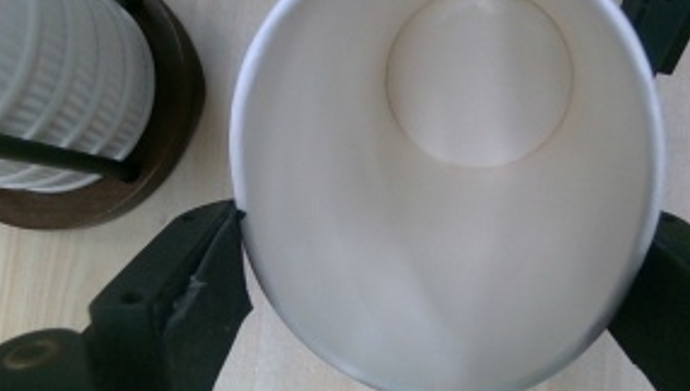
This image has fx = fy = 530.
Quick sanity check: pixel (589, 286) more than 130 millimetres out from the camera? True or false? False
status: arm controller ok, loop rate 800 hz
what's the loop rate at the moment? the loop rate is 800 hz.
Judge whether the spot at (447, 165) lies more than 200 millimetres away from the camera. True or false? False
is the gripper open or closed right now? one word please open
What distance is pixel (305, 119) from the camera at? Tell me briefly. Looks like 93 millimetres.
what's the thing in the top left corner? it's a white ribbed object sitting on a round dark brown wooden base.
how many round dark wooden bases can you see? there's one round dark wooden base.
